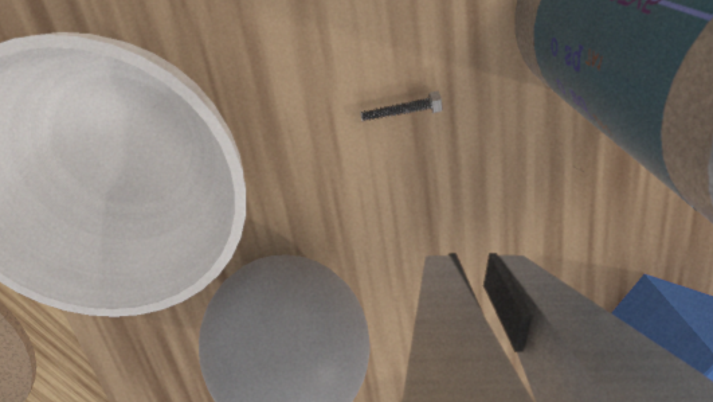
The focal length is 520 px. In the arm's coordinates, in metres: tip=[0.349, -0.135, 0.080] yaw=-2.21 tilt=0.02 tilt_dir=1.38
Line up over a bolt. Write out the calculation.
Bolt: at (406, 108)
Where the gripper would land: (397, 98)
Offset right in the image ~ 0.001 m
Offset up in the image ~ -0.002 m
Image right, in the arm's axes = (cos(yaw), sin(yaw)) = (cos(-2.21), sin(-2.21)) = (-0.597, -0.803)
Image up, in the arm's axes = (-sin(yaw), cos(yaw)) = (0.803, -0.597)
Move = offset right * image right + offset up * image up = 0.001 * (-0.597, -0.803) + (-0.002) * (0.803, -0.597) = (-0.002, 0.000) m
New position = tip + move = (0.349, -0.135) + (-0.002, 0.000) = (0.347, -0.135) m
Length of the move = sqrt((-0.002)**2 + 0.000**2) = 0.002 m
Lined up before moving (within 0.02 m)? 0.002 < 0.02, so yes
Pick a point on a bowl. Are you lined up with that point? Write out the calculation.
Bowl: at (83, 174)
Where the gripper would land: (397, 98)
Offset right in the image ~ -0.105 m
Offset up in the image ~ -0.025 m
Image right, in the arm's axes = (cos(yaw), sin(yaw)) = (cos(-2.21), sin(-2.21)) = (-0.597, -0.803)
Image up, in the arm's axes = (-sin(yaw), cos(yaw)) = (0.803, -0.597)
Move = offset right * image right + offset up * image up = -0.105 * (-0.597, -0.803) + (-0.025) * (0.803, -0.597) = (0.043, 0.099) m
New position = tip + move = (0.349, -0.135) + (0.043, 0.099) = (0.392, -0.036) m
Length of the move = sqrt(0.043**2 + 0.099**2) = 0.108 m
Lined up (within 0.02 m)? 0.108 >= 0.02, so no
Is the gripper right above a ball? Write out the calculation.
Ball: at (283, 346)
Where the gripper would land: (397, 98)
Offset right in the image ~ -0.035 m
Offset up in the image ~ -0.056 m
Image right, in the arm's axes = (cos(yaw), sin(yaw)) = (cos(-2.21), sin(-2.21)) = (-0.597, -0.803)
Image up, in the arm's axes = (-sin(yaw), cos(yaw)) = (0.803, -0.597)
Move = offset right * image right + offset up * image up = -0.035 * (-0.597, -0.803) + (-0.056) * (0.803, -0.597) = (-0.024, 0.062) m
New position = tip + move = (0.349, -0.135) + (-0.024, 0.062) = (0.325, -0.073) m
Length of the move = sqrt((-0.024)**2 + 0.062**2) = 0.066 m
Lined up (within 0.02 m)? 0.066 >= 0.02, so no
